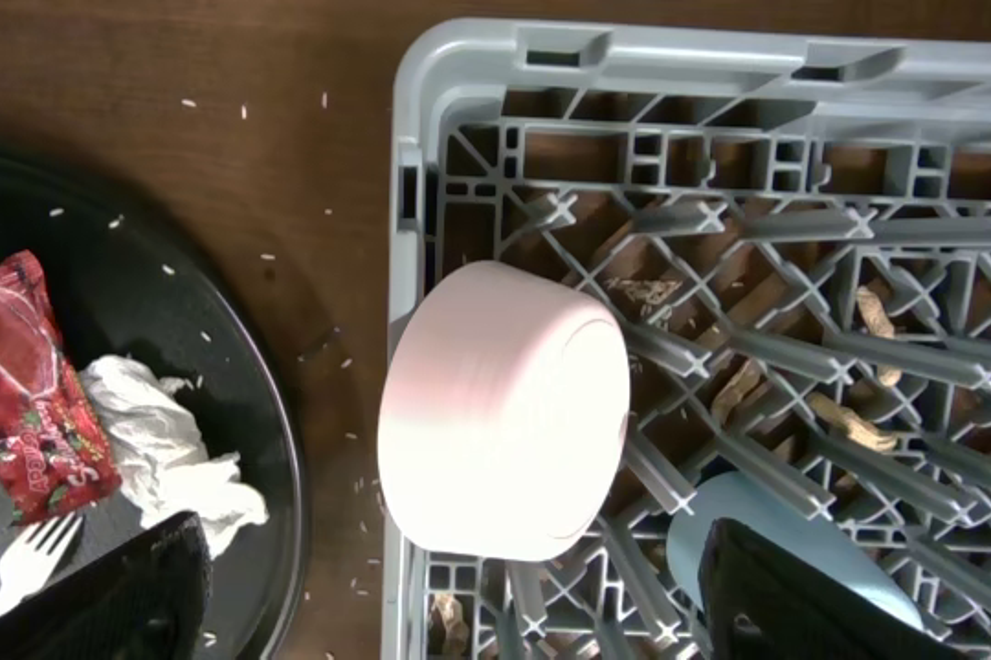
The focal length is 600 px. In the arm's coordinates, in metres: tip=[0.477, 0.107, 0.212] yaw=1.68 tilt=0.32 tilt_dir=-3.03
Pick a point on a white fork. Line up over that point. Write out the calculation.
White fork: pixel (30, 560)
Spot straight below the gripper: (448, 405)
Offset right in the picture ~ -0.225 m
Offset up in the picture ~ -0.113 m
Picture right, in the arm's axes = (cos(yaw), sin(yaw)) = (cos(1.68), sin(1.68)) = (-0.109, 0.994)
Picture up, in the arm's axes = (-sin(yaw), cos(yaw)) = (-0.994, -0.109)
Move = offset right * picture right + offset up * picture up = -0.225 * (-0.109, 0.994) + (-0.113) * (-0.994, -0.109) = (0.137, -0.211) m
Goal = tip + move = (0.477, 0.107) + (0.137, -0.211) = (0.614, -0.104) m
Distance to move = sqrt(0.137**2 + (-0.211)**2) = 0.252 m
Lined up already (within 0.02 m)? 0.252 >= 0.02, so no
